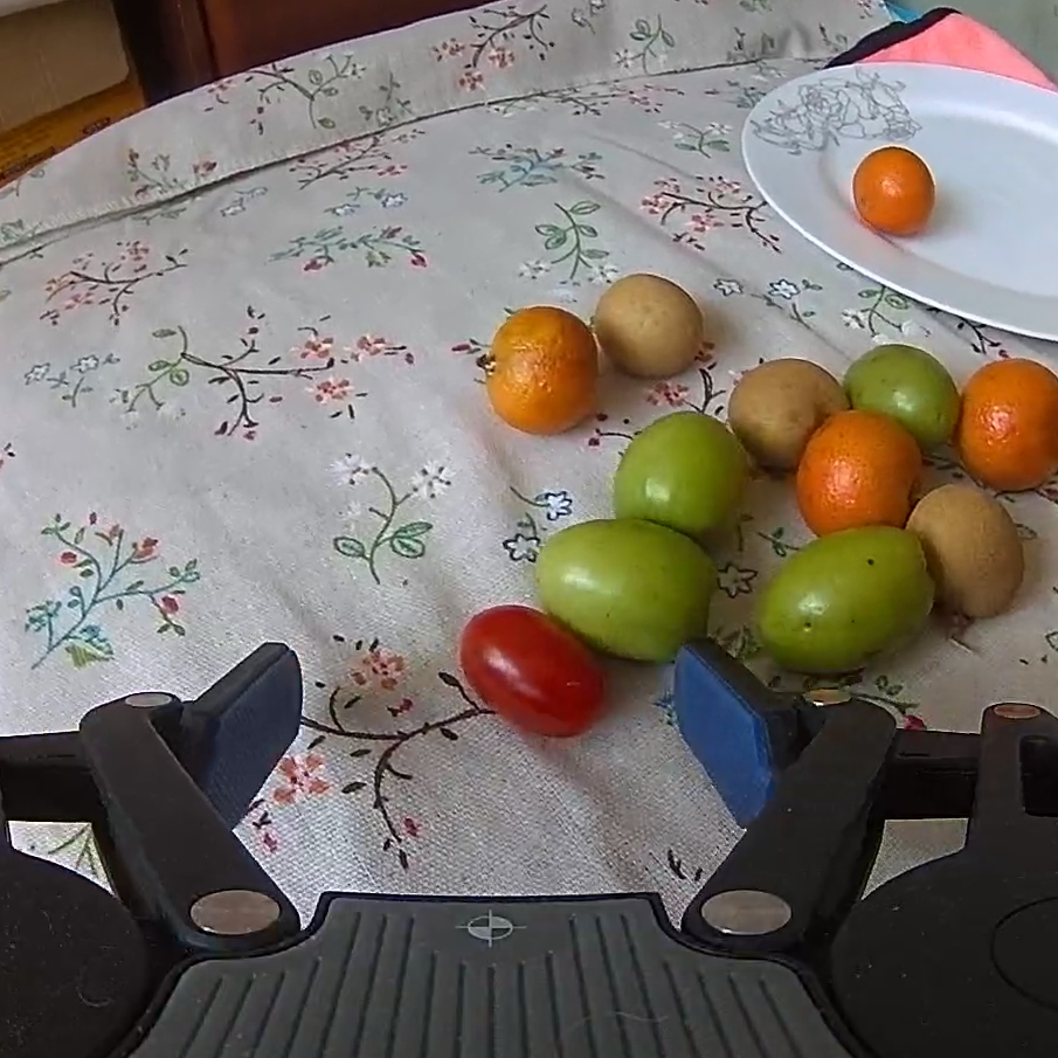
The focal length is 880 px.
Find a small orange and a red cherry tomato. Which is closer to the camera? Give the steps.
Small orange: at (1015, 407), depth ≈ 17.8 cm
Red cherry tomato: at (521, 661), depth ≈ 15.6 cm
Compare the depths: 15.6 < 17.8
Closer: red cherry tomato
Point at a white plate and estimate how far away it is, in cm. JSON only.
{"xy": [1021, 159], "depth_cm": 30.3}
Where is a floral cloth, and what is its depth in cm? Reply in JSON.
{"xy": [189, 365], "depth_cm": 25.0}
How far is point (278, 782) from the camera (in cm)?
15.6
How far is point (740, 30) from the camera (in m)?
0.409
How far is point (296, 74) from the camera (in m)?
0.344
